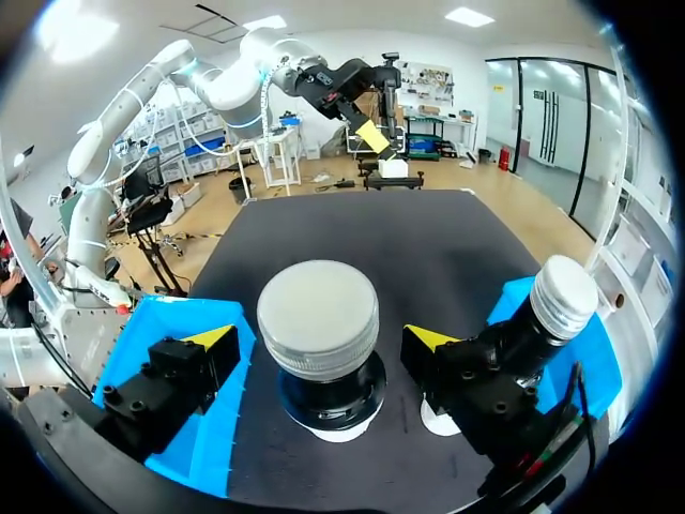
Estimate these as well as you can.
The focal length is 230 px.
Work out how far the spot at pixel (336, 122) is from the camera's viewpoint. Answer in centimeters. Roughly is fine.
Its depth is about 358 centimeters.
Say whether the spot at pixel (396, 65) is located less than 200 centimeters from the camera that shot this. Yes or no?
no
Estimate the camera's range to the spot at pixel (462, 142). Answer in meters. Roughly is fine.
Depth: 3.60 meters.
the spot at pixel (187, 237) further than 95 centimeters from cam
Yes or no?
yes
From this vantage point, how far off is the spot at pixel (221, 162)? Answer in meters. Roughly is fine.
The spot at pixel (221, 162) sits about 3.63 meters away.
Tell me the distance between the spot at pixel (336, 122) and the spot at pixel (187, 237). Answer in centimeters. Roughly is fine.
309 centimeters or so.
